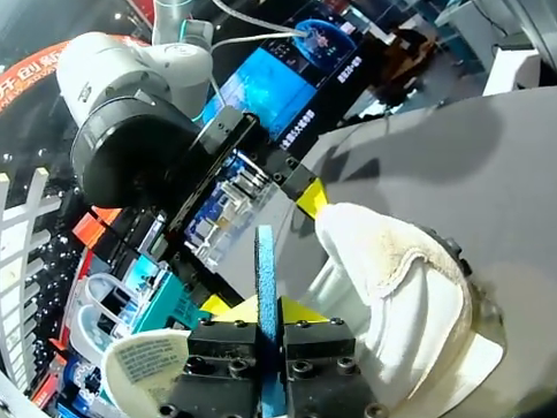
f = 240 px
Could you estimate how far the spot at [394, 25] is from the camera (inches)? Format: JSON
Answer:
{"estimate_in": 114.8}
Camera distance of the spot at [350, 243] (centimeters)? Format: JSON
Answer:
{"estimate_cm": 8.4}
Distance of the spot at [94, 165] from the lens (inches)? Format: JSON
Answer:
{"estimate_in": 3.9}
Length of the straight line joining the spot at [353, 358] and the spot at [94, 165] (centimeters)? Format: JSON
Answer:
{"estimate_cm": 14.6}
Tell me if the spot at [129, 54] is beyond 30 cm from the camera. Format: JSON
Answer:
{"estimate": false}
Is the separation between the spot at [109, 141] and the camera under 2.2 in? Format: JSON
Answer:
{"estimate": false}
